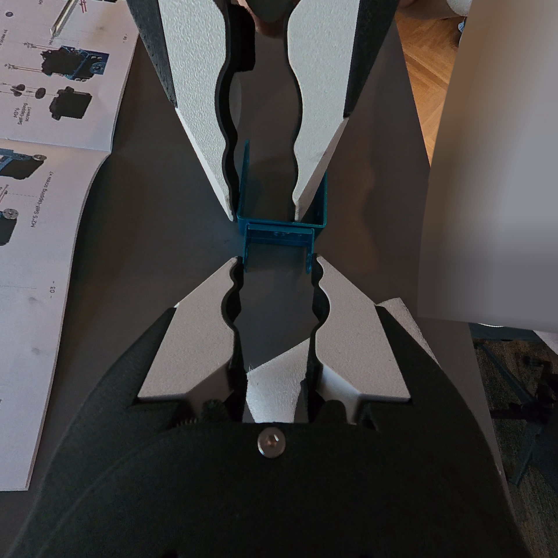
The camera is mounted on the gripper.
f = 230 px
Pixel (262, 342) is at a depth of 0.15 m.
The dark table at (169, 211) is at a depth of 0.16 m.
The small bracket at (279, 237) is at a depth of 0.15 m.
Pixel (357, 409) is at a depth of 0.06 m.
